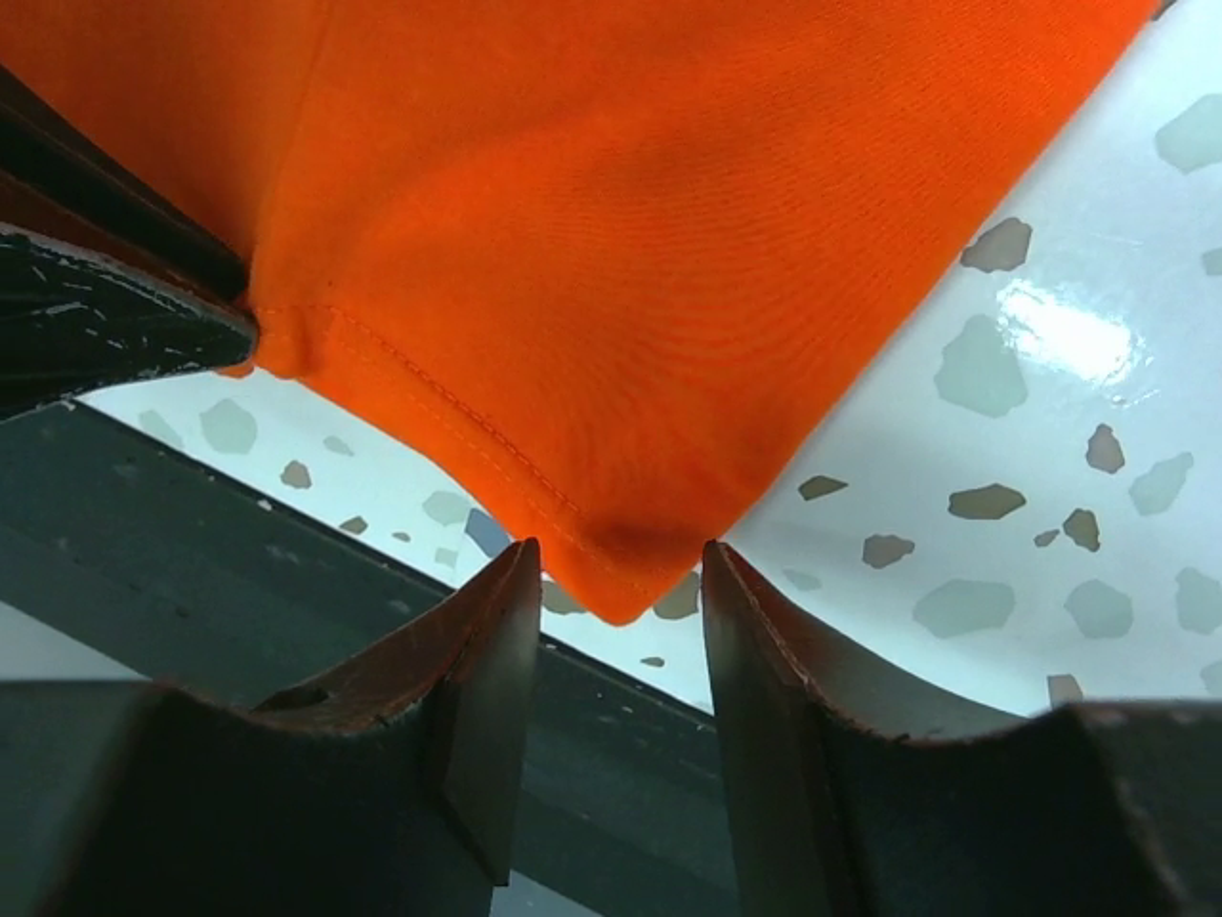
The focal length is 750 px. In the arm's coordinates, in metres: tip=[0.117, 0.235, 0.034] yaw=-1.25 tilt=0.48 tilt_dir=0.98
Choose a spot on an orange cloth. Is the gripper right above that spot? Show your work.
Orange cloth: pixel (592, 247)
Going straight down, the gripper lands at: (647, 511)
Error right in the picture ≈ -0.012 m
Error up in the picture ≈ 0.057 m
Picture right, in the arm's axes = (cos(yaw), sin(yaw)) = (cos(-1.25), sin(-1.25)) = (0.315, -0.949)
Picture up, in the arm's axes = (-sin(yaw), cos(yaw)) = (0.949, 0.315)
Move = error right × picture right + error up × picture up = -0.012 × (0.315, -0.949) + 0.057 × (0.949, 0.315) = (0.050, 0.029) m
Goal = tip + move = (0.117, 0.235) + (0.050, 0.029) = (0.167, 0.264) m
Distance to move = √(0.050² + 0.029²) = 0.058 m
Lined up (within 0.02 m)? 0.058 ≥ 0.02, so no
